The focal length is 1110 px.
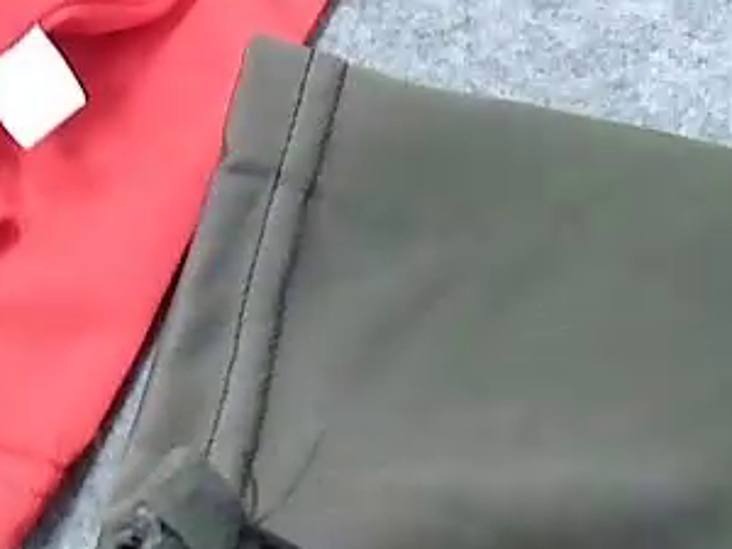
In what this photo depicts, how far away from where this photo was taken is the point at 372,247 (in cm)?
19.7

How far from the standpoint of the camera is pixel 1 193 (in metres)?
0.200

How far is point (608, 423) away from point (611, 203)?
0.040 metres

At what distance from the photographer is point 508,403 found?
0.189 m

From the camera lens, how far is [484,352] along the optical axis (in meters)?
0.192

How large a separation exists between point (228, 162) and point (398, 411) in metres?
0.056

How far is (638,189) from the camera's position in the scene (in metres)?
0.203

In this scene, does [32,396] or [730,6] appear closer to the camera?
[32,396]

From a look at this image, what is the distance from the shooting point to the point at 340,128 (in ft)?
0.661

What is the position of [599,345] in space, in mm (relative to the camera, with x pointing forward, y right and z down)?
(193, 39, 12)

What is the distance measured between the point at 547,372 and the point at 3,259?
100 mm

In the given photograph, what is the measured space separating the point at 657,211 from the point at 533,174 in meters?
0.022

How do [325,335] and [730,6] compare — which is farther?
[730,6]

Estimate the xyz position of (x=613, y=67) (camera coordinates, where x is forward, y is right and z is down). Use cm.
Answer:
(23.0, 4.8, -4.1)

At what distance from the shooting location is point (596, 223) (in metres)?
0.200

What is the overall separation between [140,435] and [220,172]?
5.0 cm

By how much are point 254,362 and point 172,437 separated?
19 mm

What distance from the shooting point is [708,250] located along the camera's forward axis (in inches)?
7.86

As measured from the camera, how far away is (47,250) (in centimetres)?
20.3

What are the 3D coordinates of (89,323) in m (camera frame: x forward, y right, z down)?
(0.199, -0.051, 0.009)
